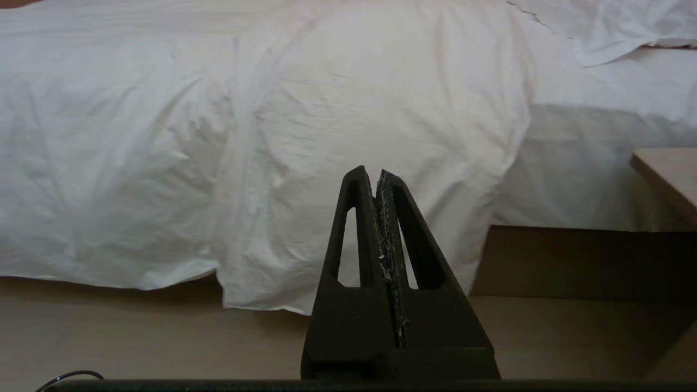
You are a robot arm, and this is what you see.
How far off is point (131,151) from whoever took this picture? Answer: 23.1 in.
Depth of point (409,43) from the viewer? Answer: 20.1 in.
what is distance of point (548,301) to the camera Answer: 34.3 in.
